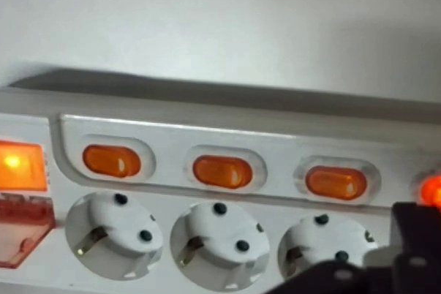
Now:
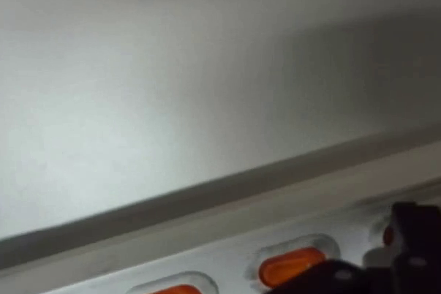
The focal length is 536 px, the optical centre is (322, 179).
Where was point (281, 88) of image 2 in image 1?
[385, 31]
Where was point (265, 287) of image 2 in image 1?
[306, 192]
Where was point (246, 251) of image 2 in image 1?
[303, 153]
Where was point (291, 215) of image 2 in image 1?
[353, 137]
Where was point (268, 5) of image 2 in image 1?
out of view
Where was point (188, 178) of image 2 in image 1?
[275, 79]
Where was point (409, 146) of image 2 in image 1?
out of view
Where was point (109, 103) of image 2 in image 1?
out of view
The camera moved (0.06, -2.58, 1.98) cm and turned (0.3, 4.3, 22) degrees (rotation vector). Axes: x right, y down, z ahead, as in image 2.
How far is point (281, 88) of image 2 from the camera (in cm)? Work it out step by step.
Same point in image 1: (385, 31)
Lens distortion: small
Corrected for the turn = (385, 31) rotated by (-0.3, -4.3, -22) degrees = (286, 29)
Shift in y = 29 - 88 = -59 px
Pixels from centre = 29 - 179 = -150 px
Depth = (focal length · move down - pixels from centre · move ahead) / shift = (536 · (-2.58) - (-150) · 1.98) / (-59) = (-1382.88 - (-297)) / (-59) = -1085.88 / (-59) = 18.4 cm
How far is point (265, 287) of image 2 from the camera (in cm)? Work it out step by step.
Same point in image 1: (306, 192)
Lens distortion: small
Corrected for the turn = (306, 192) rotated by (-0.3, -4.3, -22) degrees = (273, 208)
Shift in y = 208 - 287 = -79 px
Pixels from centre = 208 - 179 = 29 px
Depth = (focal length · move down - pixels from centre · move ahead) / shift = (536 · (-2.58) - 29 · 1.98) / (-79) = (-1382.88 - 57.42) / (-79) = -1440.3 / (-79) = 18.2 cm
